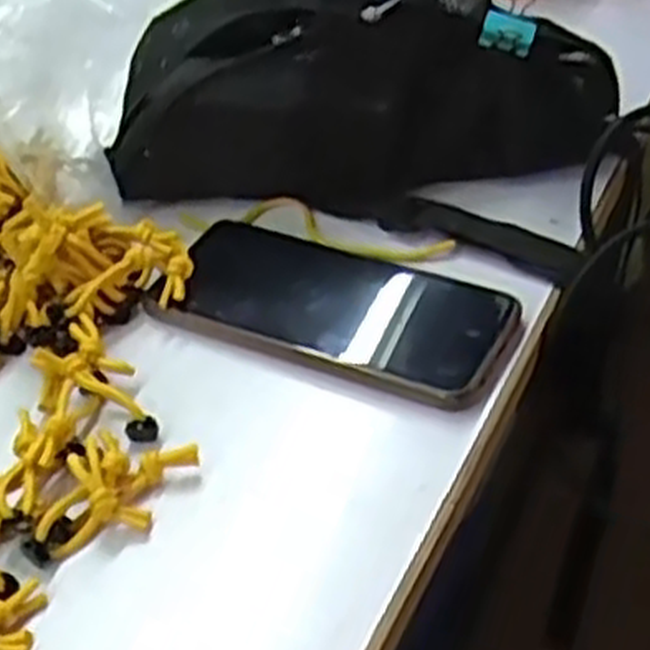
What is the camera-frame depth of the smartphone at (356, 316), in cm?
44.8
